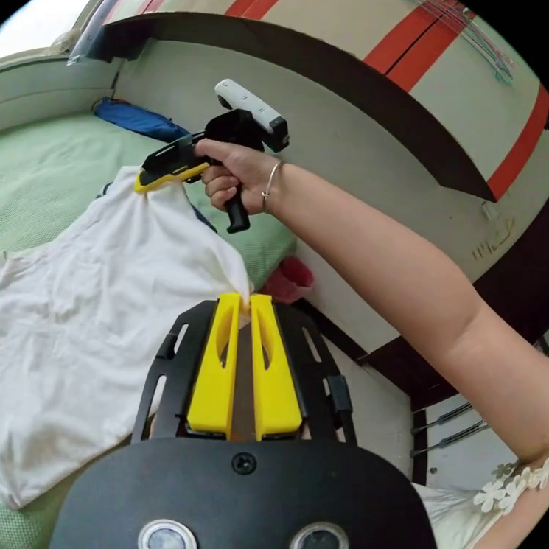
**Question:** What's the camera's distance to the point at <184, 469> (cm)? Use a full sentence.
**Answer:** From where the picture was taken, the point at <184, 469> is about 3.4 centimeters away.

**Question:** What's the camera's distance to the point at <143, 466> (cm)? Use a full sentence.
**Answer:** From where the picture was taken, the point at <143, 466> is about 3.2 centimeters away.

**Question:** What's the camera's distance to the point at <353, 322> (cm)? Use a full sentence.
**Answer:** From where the picture was taken, the point at <353, 322> is about 143.0 centimeters away.

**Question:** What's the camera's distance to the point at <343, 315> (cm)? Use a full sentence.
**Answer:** From where the picture was taken, the point at <343, 315> is about 142.0 centimeters away.

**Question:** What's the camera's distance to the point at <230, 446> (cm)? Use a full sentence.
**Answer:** From where the picture was taken, the point at <230, 446> is about 4.3 centimeters away.

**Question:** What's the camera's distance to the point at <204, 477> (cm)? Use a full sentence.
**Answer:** From where the picture was taken, the point at <204, 477> is about 3.4 centimeters away.

